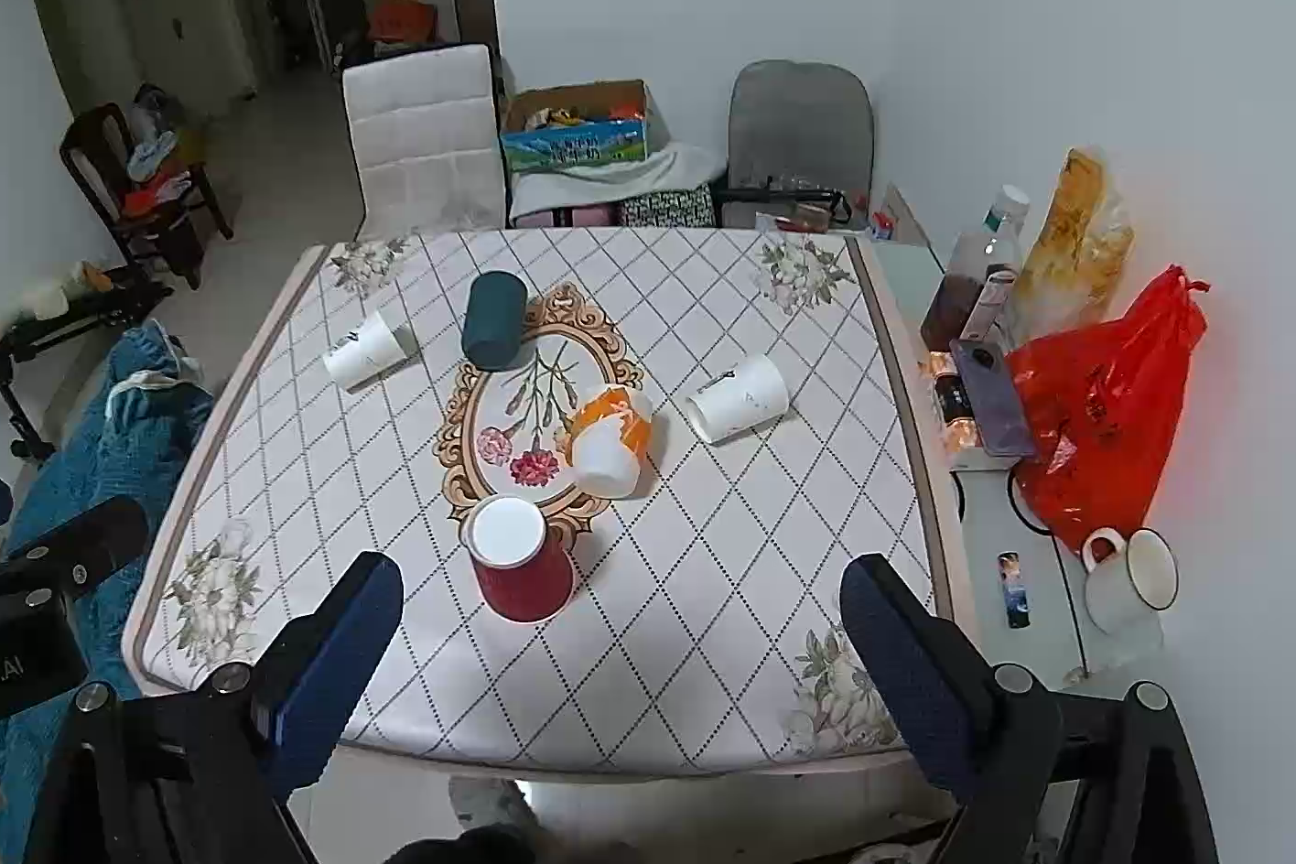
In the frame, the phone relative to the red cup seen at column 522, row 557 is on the right.
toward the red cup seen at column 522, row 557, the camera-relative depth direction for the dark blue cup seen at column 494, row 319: closer
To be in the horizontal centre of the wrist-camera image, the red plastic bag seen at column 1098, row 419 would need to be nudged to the left.
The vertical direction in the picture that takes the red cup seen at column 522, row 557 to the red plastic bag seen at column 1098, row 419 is up.
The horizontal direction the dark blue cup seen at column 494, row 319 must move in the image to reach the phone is right.
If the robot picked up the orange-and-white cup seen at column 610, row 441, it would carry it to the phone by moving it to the right in the frame.
